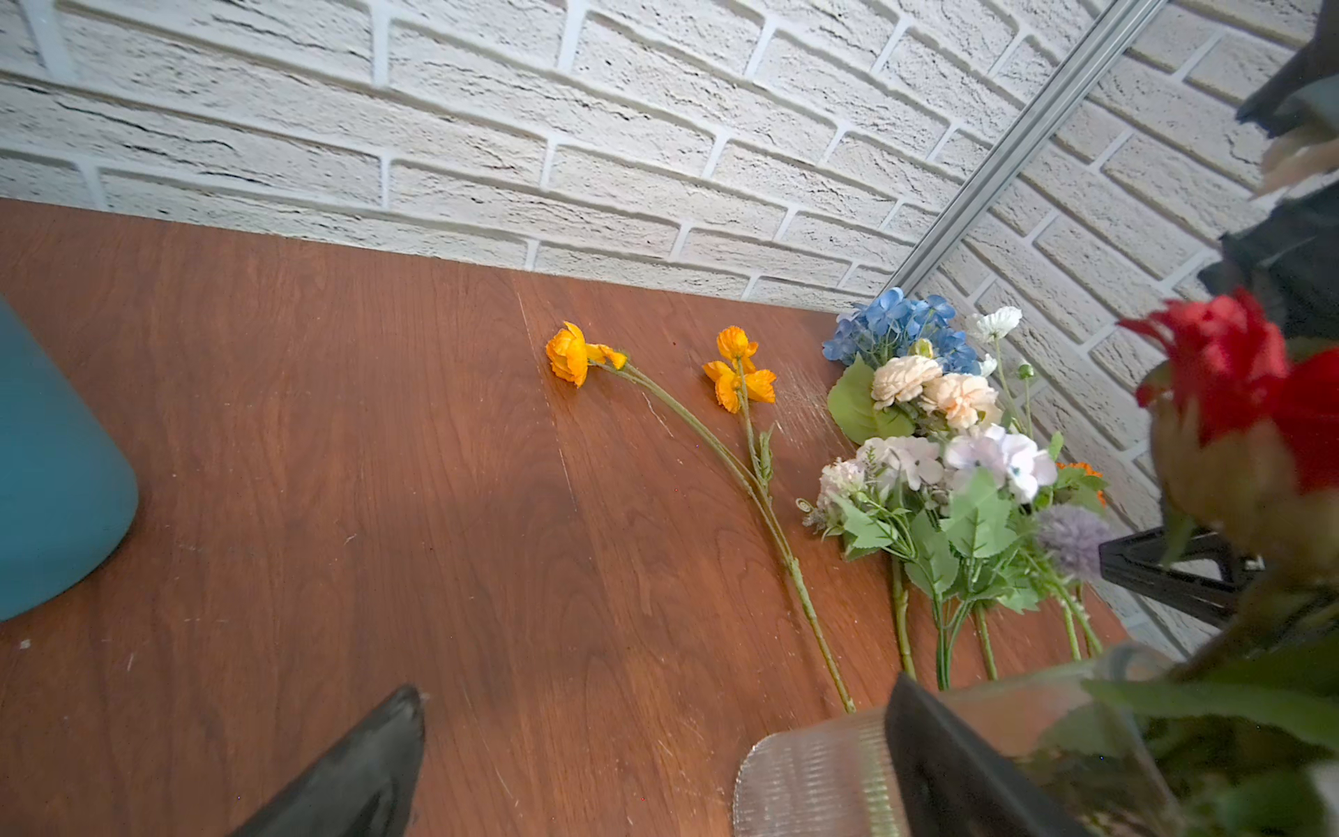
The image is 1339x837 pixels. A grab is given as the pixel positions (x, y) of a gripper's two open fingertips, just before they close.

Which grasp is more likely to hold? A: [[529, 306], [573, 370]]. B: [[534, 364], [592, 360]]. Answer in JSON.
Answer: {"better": "B", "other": "finger_hits_object"}

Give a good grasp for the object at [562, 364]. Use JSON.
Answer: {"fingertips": [[526, 366], [603, 365]]}

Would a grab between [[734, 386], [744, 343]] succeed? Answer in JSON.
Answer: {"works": true}

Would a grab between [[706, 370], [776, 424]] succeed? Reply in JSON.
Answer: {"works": false, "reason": "slips"}

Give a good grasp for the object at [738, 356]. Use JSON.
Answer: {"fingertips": [[704, 381], [776, 405]]}

